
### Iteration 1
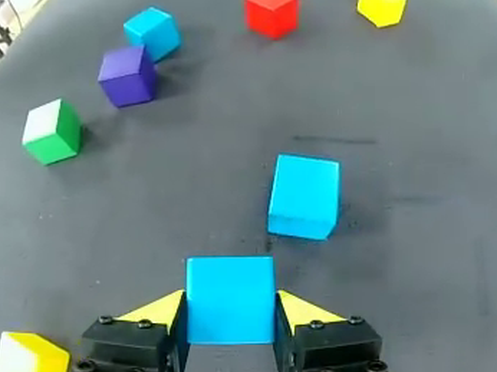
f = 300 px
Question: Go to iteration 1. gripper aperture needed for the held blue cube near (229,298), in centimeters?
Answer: 2.9


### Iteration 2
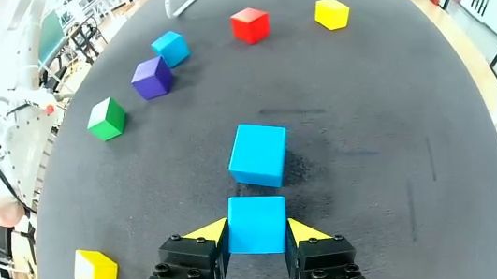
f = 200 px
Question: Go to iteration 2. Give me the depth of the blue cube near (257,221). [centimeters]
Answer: 9.4

